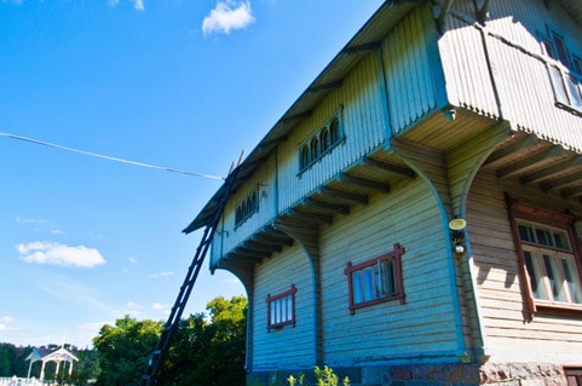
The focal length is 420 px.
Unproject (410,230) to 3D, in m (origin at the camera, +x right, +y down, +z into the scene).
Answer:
(2.55, 0.83, 8.88)

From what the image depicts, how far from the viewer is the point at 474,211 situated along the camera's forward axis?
8556 mm

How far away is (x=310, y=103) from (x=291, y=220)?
3.31 meters

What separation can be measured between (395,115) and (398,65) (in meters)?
1.09

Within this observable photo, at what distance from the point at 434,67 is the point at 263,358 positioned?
10745mm

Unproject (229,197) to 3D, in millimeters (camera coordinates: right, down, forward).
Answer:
(-2499, 243, 16708)

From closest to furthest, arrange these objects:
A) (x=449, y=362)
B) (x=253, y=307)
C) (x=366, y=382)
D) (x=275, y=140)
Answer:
(x=449, y=362)
(x=366, y=382)
(x=275, y=140)
(x=253, y=307)

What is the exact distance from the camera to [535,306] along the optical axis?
823 cm

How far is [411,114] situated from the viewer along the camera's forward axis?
7.97m

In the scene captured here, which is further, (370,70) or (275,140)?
(275,140)

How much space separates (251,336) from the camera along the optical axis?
15.2m

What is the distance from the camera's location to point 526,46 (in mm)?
9617

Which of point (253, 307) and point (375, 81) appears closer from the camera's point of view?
point (375, 81)

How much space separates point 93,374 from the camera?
17518 millimetres

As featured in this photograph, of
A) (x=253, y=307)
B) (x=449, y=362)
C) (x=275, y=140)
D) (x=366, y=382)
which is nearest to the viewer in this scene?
(x=449, y=362)

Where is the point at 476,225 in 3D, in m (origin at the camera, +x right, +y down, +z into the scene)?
(3.72, 0.68, 8.40)

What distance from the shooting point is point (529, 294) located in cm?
826

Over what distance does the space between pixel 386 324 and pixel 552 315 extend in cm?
339

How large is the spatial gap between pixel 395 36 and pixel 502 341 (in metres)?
6.42

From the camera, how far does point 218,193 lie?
16.2 metres

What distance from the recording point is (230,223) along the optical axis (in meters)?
16.3

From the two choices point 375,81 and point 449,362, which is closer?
point 449,362

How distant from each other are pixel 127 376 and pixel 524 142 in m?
16.9
